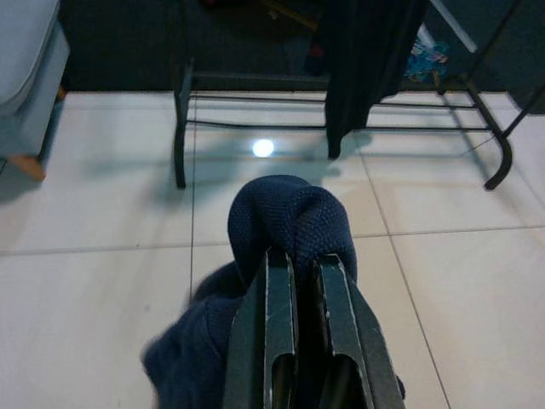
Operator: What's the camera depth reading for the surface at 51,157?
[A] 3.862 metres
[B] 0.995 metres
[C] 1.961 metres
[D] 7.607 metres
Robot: [B]
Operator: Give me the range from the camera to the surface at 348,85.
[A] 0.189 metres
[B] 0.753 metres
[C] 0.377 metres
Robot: [B]
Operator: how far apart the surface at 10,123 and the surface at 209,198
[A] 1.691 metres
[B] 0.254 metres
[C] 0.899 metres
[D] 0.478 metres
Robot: [D]
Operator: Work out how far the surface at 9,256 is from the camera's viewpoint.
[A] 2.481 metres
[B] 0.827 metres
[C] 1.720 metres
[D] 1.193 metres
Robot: [B]
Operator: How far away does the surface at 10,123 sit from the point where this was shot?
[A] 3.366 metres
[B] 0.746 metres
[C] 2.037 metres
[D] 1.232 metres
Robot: [B]
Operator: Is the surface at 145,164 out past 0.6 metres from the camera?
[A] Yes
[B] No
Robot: [A]
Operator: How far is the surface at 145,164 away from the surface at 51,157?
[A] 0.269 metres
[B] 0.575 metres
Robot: [A]
